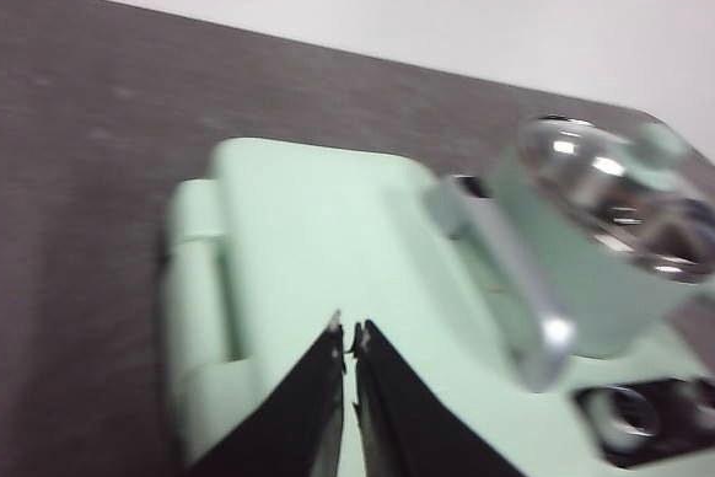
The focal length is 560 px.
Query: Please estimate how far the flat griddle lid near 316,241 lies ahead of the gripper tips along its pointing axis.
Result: ~180mm
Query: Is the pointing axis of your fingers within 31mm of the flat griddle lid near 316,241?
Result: nope
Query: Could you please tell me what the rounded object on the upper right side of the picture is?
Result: It is a pale green pot with a shiny, see-through or metallic lid.
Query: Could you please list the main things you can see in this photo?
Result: I can see a pale green appliance with a flat top, a pot with a shiny lid, a dark brown surface, a pale wall-like area and a black gripper.
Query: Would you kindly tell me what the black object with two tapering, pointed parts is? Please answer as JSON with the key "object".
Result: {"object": "gripper jaws"}
